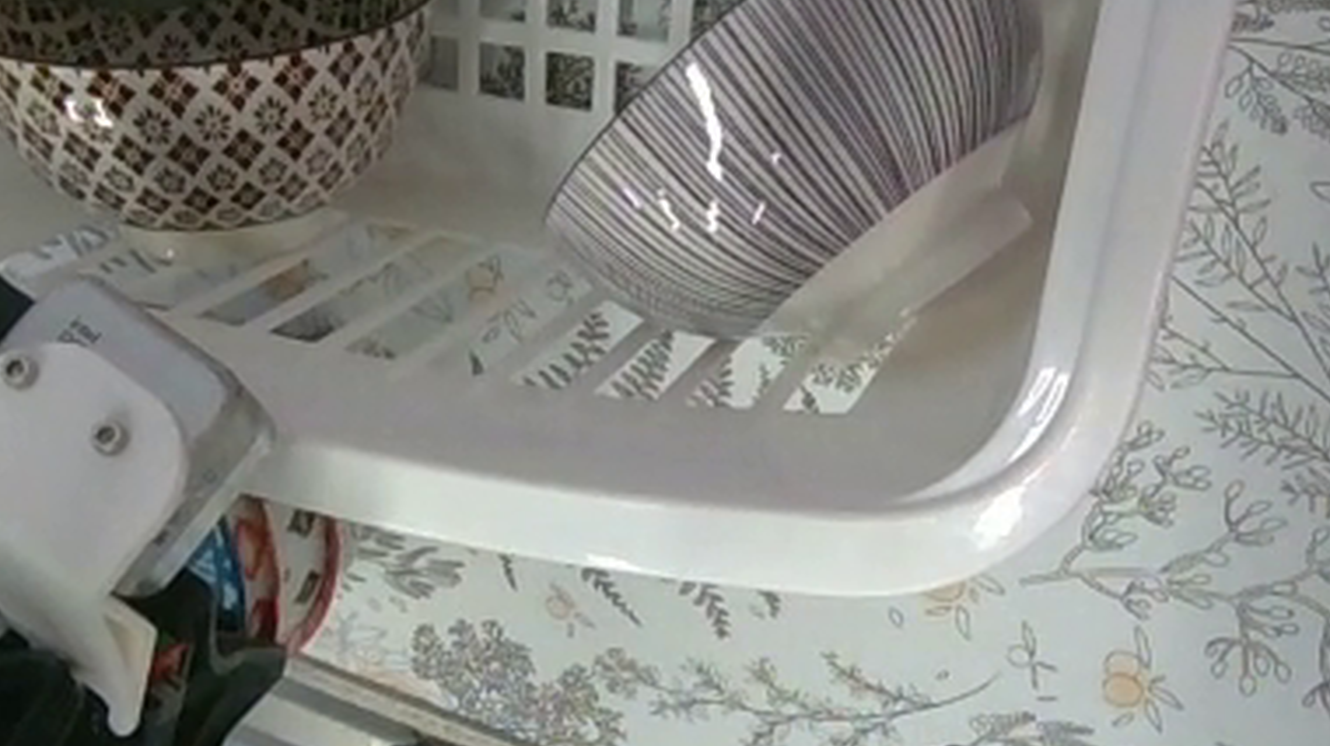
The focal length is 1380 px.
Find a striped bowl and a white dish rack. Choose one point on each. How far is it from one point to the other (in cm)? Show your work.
Striped bowl: at (869, 64), depth ≈ 23.1 cm
White dish rack: at (460, 390), depth ≈ 28.2 cm
Gap across the image ≈ 9.2 cm
Depth gap = 28.2 − 23.1 = 5.1 cm
Distance = √(gap across the image² + depth gap²) = √(9.2² + 5.1²) = 10.5 cm
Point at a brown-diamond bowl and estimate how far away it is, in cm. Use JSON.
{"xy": [232, 110], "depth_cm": 29.1}
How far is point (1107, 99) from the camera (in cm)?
18.8
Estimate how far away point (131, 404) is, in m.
0.227
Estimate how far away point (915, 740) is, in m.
0.416
